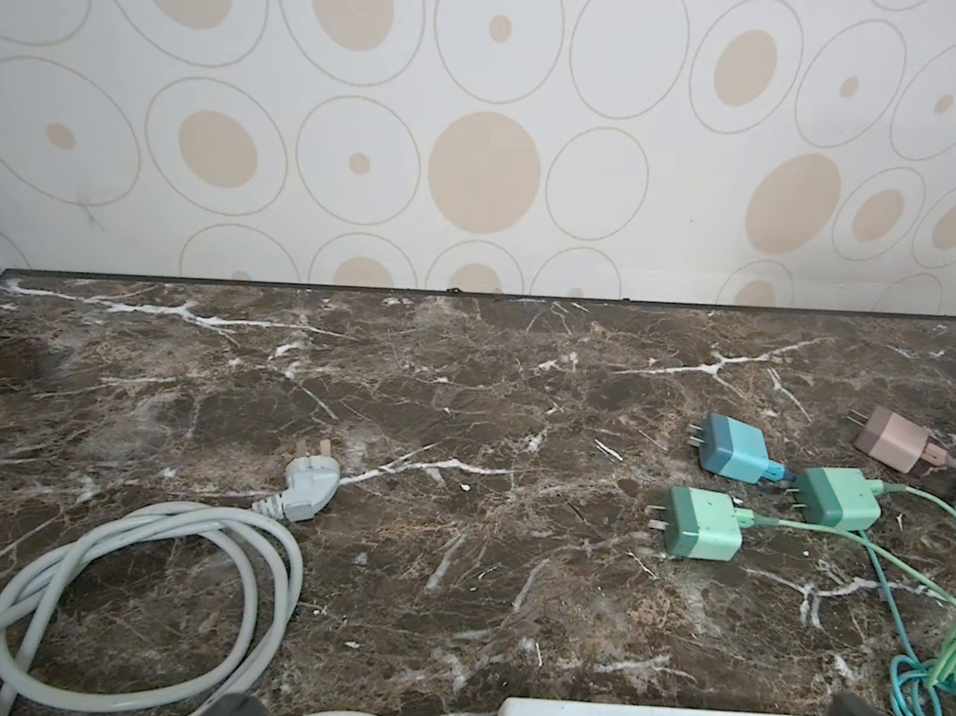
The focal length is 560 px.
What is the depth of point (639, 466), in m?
0.436
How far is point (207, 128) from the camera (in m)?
0.452
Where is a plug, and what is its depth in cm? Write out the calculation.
Pixel: (731, 445)
Edge pixels: (692, 435), (785, 468)
Span in the image = sqrt((785 - 692)**2 + (468 - 435)**2) = 99 px
True span ~ 7.4 cm
Distance = focal length * true span / span in the image = 560 * 7.4 / 99 = 41.9 cm
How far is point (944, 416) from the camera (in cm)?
55.1
